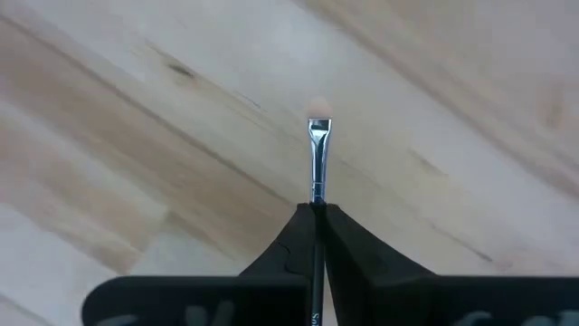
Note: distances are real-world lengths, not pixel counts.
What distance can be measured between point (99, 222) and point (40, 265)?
4.0 cm

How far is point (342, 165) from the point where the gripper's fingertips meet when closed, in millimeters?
35

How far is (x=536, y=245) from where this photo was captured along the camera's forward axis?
139mm

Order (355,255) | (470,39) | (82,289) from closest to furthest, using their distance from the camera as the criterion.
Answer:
(355,255)
(470,39)
(82,289)

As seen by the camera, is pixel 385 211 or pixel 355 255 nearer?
pixel 355 255

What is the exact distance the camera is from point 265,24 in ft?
0.42

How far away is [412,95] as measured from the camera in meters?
0.13

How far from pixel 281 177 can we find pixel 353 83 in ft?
0.17

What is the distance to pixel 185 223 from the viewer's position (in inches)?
5.56

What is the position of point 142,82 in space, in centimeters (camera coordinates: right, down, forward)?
(-6.7, -3.7, 13.3)

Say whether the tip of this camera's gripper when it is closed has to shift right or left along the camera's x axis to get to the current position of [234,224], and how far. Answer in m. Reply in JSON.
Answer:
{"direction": "left", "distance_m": 0.037}

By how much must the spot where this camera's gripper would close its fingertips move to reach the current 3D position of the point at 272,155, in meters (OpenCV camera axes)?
(-0.018, -0.023, 0.027)

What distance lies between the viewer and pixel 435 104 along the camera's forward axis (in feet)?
0.43

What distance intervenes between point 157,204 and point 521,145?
0.17m

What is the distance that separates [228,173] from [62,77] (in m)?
0.09

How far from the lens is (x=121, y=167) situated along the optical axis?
138 mm

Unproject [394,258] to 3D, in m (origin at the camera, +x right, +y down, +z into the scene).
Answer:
(0.024, 0.021, 0.065)

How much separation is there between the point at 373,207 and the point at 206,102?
9.1cm

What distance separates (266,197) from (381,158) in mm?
56

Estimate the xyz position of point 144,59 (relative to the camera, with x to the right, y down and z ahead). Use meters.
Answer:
(-0.065, -0.047, 0.131)

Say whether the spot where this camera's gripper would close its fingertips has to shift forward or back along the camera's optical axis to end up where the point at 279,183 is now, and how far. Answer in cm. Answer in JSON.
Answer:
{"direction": "forward", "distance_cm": 2.8}

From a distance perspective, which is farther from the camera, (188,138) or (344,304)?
(188,138)

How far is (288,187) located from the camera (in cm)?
13.8

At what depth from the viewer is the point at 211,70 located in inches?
5.17

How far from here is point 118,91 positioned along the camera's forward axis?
0.13 meters

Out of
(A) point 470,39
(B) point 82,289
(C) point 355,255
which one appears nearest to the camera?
(C) point 355,255
